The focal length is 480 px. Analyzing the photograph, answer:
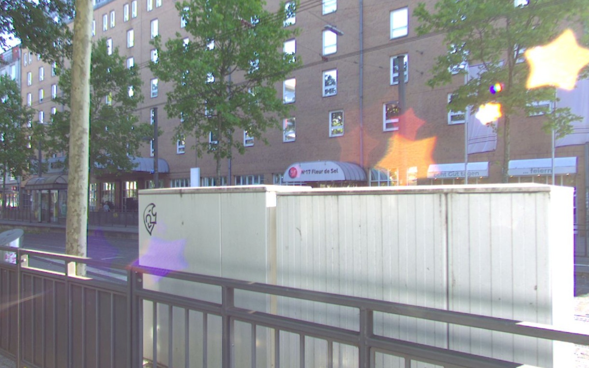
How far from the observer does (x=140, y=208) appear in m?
2.97

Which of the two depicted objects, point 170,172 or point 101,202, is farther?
point 101,202

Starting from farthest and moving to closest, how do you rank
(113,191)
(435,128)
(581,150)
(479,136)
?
(113,191)
(435,128)
(581,150)
(479,136)

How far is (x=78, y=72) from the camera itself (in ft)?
13.1

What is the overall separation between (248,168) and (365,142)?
990 centimetres

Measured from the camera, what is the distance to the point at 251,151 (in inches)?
1466

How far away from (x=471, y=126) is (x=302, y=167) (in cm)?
1074

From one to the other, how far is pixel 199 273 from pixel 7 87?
115 feet

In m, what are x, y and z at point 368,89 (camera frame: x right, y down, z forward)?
(4.54, -5.83, 31.86)

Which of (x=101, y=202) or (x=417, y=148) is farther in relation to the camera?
(x=101, y=202)

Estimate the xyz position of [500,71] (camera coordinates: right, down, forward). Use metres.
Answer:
(5.45, -2.92, 13.98)

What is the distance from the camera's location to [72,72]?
403 cm

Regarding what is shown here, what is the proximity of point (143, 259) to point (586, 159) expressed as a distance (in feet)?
71.3

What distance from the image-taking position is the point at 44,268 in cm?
946

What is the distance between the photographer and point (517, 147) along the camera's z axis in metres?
27.0

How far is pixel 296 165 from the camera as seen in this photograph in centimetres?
3136

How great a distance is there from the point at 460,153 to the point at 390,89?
18.9ft

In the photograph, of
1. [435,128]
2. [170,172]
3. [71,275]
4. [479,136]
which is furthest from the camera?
[170,172]

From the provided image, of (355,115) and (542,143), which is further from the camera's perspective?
(355,115)

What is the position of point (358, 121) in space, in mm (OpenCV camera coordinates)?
(3997, -3915, 32110)

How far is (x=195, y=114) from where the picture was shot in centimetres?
2165

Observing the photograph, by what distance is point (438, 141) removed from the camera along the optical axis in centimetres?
2919

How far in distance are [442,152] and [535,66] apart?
1643 cm
